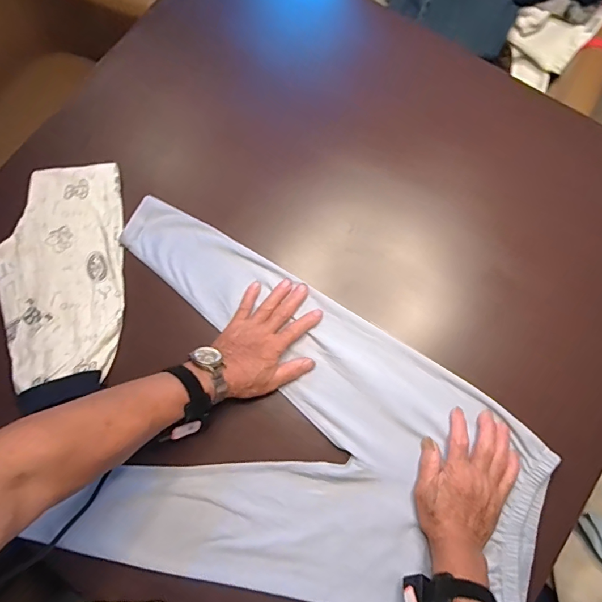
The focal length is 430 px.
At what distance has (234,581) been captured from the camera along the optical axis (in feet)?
1.759

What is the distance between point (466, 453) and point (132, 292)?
505 mm

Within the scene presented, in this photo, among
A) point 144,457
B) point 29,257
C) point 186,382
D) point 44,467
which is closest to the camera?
point 44,467

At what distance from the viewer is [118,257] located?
0.651m

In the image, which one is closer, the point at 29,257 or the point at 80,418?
the point at 80,418

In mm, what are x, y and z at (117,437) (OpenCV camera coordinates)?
(-183, 137, 434)

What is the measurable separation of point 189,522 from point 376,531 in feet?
0.791

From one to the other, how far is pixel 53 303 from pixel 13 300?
0.194 ft

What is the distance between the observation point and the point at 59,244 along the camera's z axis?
26.11 inches

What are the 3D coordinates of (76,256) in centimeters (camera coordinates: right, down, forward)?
(-33.3, -6.5, 65.8)

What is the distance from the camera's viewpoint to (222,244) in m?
0.660

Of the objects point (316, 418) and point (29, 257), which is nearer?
point (316, 418)

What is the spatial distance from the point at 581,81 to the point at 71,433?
3.654 feet

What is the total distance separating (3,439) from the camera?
0.371 m

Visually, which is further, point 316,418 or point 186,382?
point 316,418

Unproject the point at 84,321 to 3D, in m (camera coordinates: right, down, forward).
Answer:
(-0.308, 0.030, 0.628)

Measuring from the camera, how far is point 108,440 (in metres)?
0.426

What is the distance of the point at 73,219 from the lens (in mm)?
676

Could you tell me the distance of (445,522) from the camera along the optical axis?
1.634 ft

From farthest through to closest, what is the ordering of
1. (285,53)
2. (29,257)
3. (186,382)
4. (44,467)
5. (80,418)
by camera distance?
(285,53)
(29,257)
(186,382)
(80,418)
(44,467)

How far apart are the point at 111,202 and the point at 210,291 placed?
0.679ft

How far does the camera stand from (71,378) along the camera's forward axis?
0.589m

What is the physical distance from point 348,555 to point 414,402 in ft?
0.690
